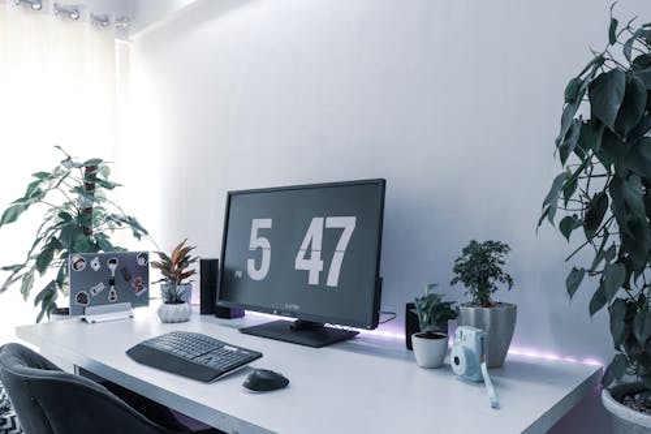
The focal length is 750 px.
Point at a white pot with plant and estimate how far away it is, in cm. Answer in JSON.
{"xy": [482, 291], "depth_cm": 213.1}
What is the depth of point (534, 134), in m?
2.275
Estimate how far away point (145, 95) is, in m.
3.894
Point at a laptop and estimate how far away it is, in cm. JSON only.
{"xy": [108, 280], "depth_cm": 291.7}
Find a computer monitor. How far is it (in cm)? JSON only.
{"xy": [305, 258], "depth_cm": 253.4}
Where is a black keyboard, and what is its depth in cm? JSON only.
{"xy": [192, 355], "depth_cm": 216.0}
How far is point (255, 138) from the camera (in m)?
3.151
